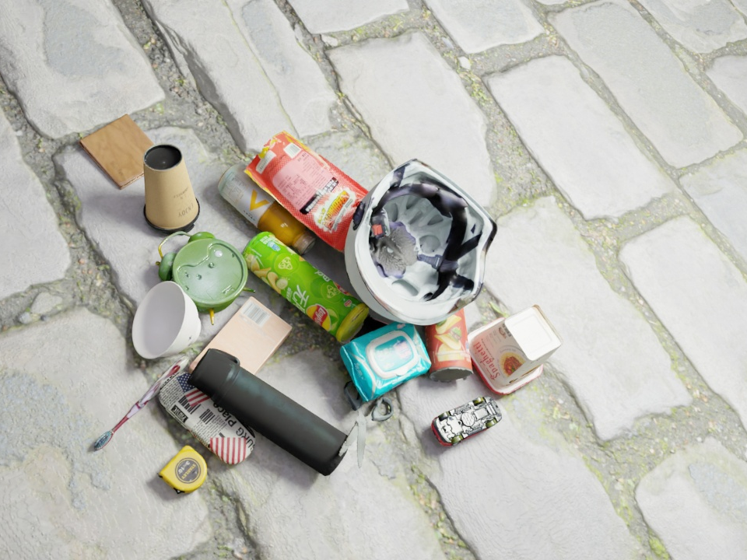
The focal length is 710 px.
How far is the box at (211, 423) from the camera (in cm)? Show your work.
Opposite edges: (166, 382), (247, 457)
Physical size ≈ 16.0 cm
Size in pixels = sqrt((247 - 166)^2 + (457 - 382)^2) = 110 px
Distance = focal length * physical size / size in pixels = 710 * 16.0 / 110 = 103.3 cm
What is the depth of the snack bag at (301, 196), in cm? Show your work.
Opposite edges: (247, 165), (345, 239)
Physical size ≈ 20.3 cm
Size in pixels = sqrt((345 - 247)^2 + (239 - 165)^2) = 123 px
Distance = focal length * physical size / size in pixels = 710 * 20.3 / 123 = 117.2 cm
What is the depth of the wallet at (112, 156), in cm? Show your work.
Opposite edges: (101, 127), (142, 175)
Physical size ≈ 10.8 cm
Size in pixels = sqrt((142 - 101)^2 + (175 - 127)^2) = 63 px
Distance = focal length * physical size / size in pixels = 710 * 10.8 / 63 = 121.7 cm
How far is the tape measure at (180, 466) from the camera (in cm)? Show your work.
Opposite edges: (201, 454), (171, 487)
Physical size ≈ 6.2 cm
Size in pixels = sqrt((201 - 171)^2 + (487 - 454)^2) = 45 px
Distance = focal length * physical size / size in pixels = 710 * 6.2 / 45 = 97.8 cm
